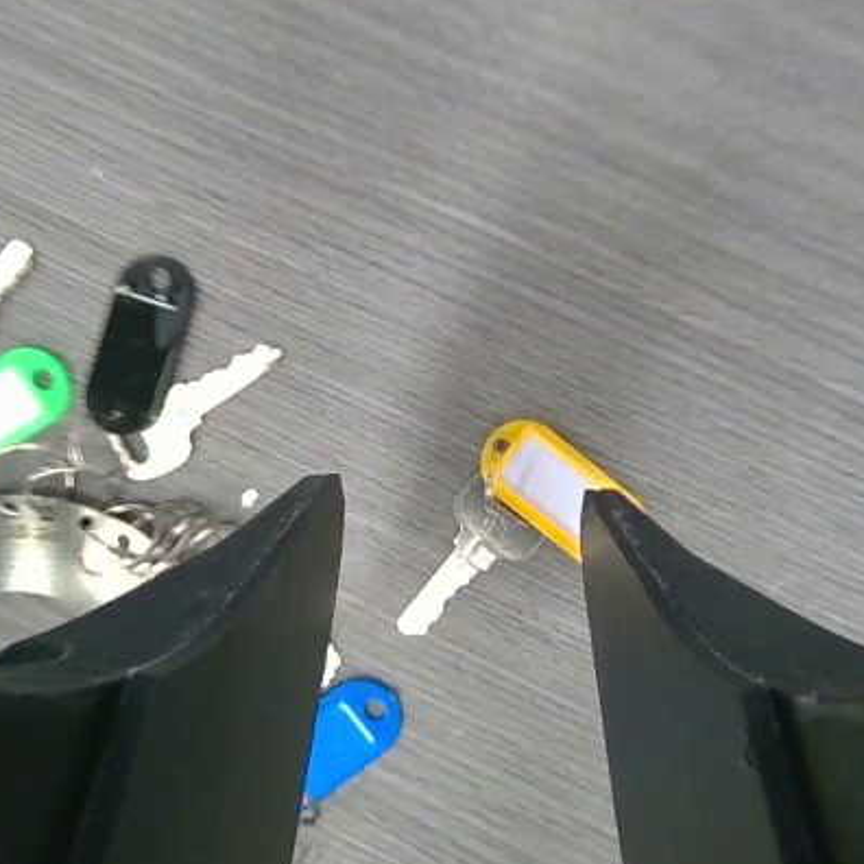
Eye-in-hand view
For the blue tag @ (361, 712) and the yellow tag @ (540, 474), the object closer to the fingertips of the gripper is the yellow tag.
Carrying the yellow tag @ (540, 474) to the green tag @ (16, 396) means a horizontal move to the left in the frame.
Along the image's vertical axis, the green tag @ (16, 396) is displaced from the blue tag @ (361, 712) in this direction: up.
